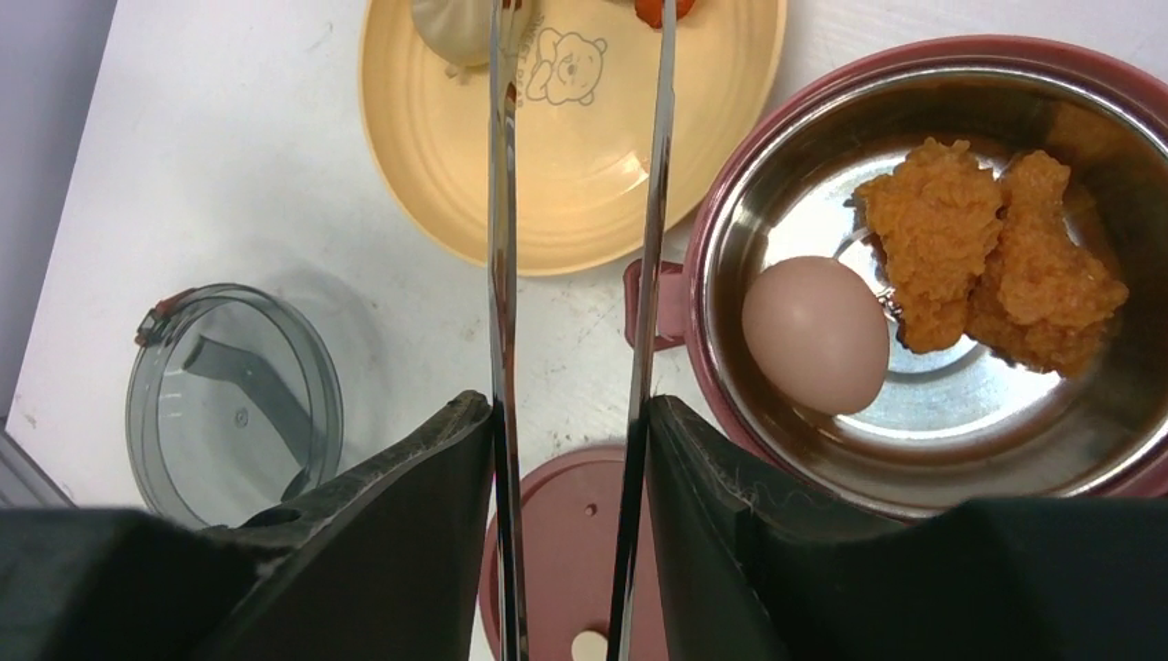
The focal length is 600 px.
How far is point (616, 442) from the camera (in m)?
0.276
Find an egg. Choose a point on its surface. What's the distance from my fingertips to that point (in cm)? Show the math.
Where the fingertips would meet: at (567, 403), depth ~ 14.9 cm
Egg: at (813, 313), depth ~ 20.1 cm
Ahead = object depth - fingertip depth = 20.1 - 14.9 = 5.2 cm
Right of the fingertips ~ 8.2 cm
Down from the fingertips ~ -2.4 cm
Distance = sqrt(ahead**2 + right**2 + down**2) = sqrt(5.2**2 + 8.2**2 + (-2.4)**2) = 10.0 cm
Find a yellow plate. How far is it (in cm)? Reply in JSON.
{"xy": [590, 44], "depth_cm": 27.0}
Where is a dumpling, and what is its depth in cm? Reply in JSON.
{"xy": [448, 30], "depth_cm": 26.5}
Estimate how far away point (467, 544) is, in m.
0.114
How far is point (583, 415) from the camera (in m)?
0.283
